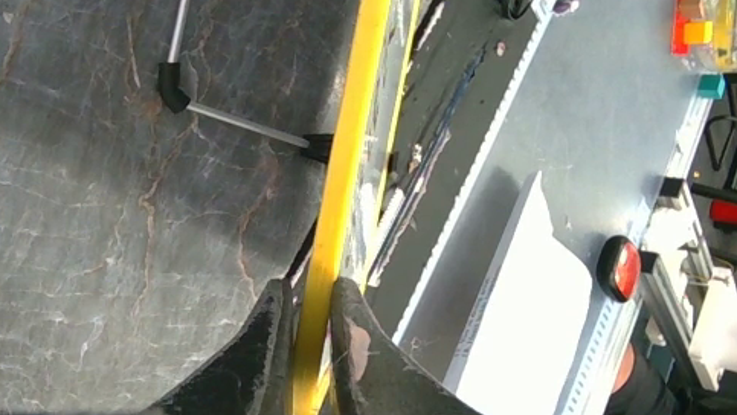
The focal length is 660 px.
the board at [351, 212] along-axis offset from the fingertips (inches): 0.4
